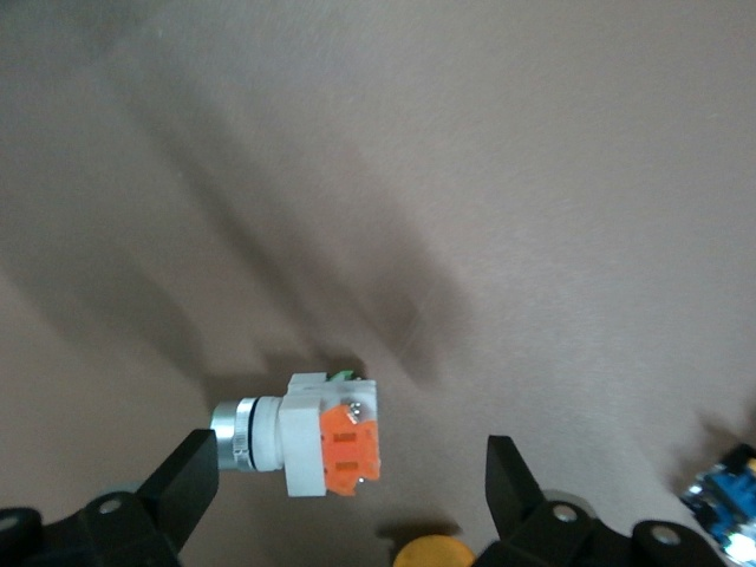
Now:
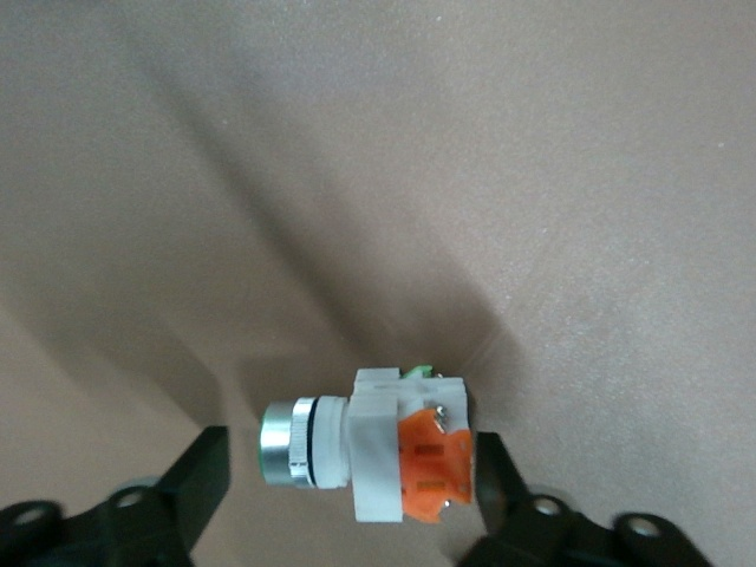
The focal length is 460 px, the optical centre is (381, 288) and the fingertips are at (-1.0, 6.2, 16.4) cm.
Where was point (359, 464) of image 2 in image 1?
[290, 450]
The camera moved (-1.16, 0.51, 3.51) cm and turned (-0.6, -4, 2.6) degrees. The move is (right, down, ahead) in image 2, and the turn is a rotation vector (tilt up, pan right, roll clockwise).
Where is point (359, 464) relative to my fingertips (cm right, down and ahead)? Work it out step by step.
Match in image 1: (290, 450)
Lens distortion: small
Without the rotation = (290, 450) rotated by (0.6, 4, -2.6) degrees = (330, 446)
Parallax in x = 330 - 359 = -29 px
Pixels from centre = 330 - 381 = -51 px
Depth = (focal length × move right - pixels from centre × move ahead) / parallax = (460 × (-1.16) - (-51) × 3.51) / (-29) = (-533.6 - (-179.01)) / (-29) = -354.59 / (-29) = 12.2 cm
Right of the camera = (x - centre x) × depth / focal length = (359 - 381) × 12.2 / 460 = -0.6 cm
Down from the camera = (y - centre y) × depth / focal length = (464 - 288) × 12.2 / 460 = 4.7 cm
From the fingertips = (right, down, depth) - fingertips = (-0.6, 4.7, 12.2) - (-1.0, 6.2, 16.4) = (0.4, -1.5, -4.2) cm
If I closed now, would that point be between the fingertips? no
